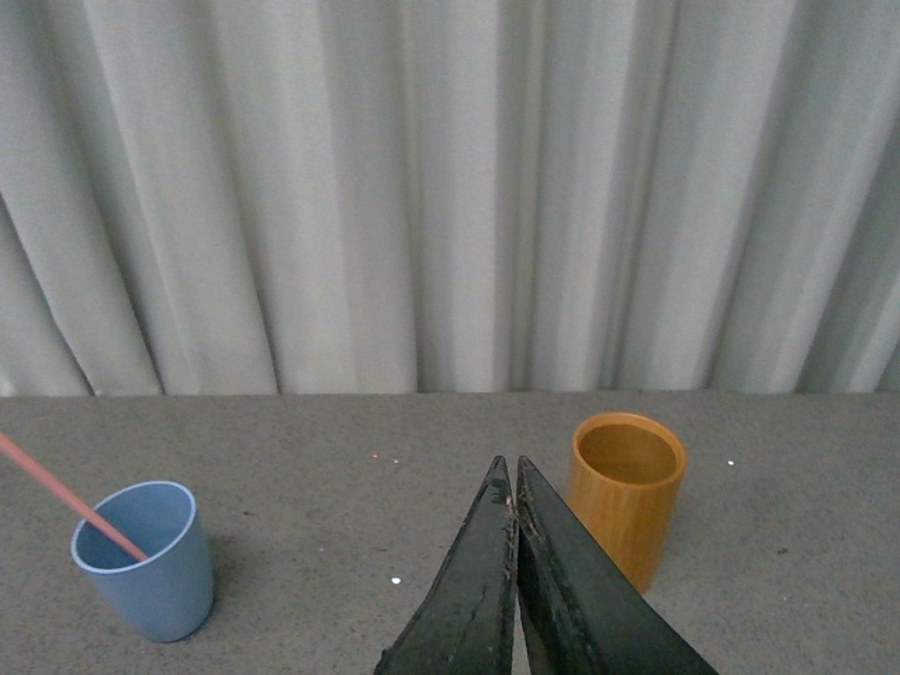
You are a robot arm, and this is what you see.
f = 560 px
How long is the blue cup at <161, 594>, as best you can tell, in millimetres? 114 millimetres.
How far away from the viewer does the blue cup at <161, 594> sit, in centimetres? 37.6 centimetres.
